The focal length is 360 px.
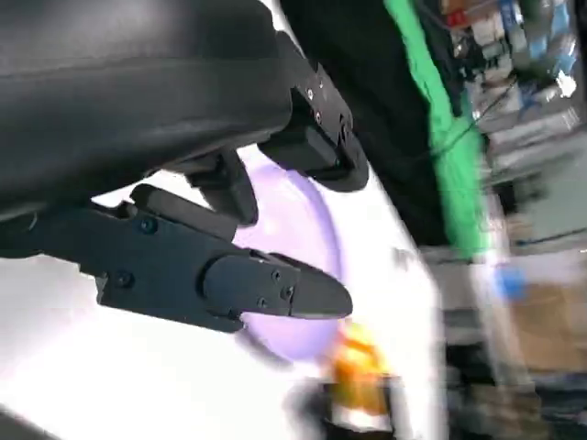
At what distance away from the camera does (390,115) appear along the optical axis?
0.818 metres

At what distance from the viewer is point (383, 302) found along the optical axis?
1.854ft

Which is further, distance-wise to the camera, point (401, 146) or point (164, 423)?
point (401, 146)

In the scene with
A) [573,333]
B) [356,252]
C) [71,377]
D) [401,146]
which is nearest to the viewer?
[71,377]

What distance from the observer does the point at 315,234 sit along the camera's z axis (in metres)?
0.434

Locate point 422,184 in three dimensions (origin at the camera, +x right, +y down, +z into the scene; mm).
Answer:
(308, -92, 897)

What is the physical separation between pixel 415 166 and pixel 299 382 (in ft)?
2.190

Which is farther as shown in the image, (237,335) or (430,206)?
(430,206)

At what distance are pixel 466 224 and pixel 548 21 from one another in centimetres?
56.9

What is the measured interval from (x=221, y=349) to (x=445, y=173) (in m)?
0.749

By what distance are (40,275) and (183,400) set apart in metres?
0.121

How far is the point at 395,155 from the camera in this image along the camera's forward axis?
2.824 feet

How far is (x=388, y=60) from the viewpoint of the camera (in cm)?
75.9

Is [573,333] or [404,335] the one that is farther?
[573,333]

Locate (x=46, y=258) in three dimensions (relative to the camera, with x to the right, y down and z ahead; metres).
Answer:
(-0.137, 0.020, 0.194)

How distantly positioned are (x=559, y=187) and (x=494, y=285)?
48.7 cm

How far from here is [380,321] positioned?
53.5cm

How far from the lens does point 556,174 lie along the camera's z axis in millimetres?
1295

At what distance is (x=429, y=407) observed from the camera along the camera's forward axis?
622mm

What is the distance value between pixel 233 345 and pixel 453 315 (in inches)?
40.16

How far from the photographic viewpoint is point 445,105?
89.7 centimetres

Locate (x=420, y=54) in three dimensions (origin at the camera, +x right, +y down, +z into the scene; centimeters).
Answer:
(27.4, -37.7, 80.7)

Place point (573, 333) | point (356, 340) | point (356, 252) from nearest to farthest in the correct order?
point (356, 340) → point (356, 252) → point (573, 333)
